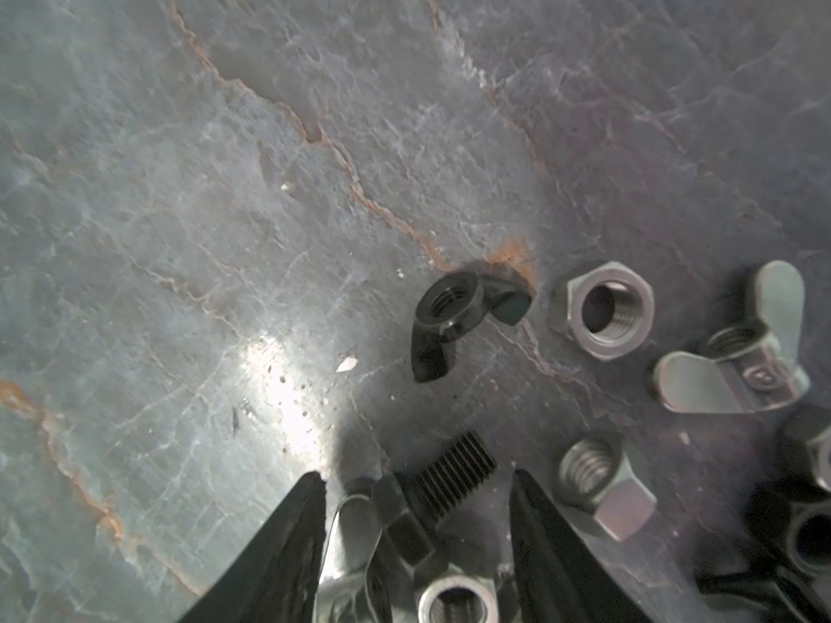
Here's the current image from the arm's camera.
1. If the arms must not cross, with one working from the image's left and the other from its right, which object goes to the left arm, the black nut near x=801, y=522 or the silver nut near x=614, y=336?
the silver nut
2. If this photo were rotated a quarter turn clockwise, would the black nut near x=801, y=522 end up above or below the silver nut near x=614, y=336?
below
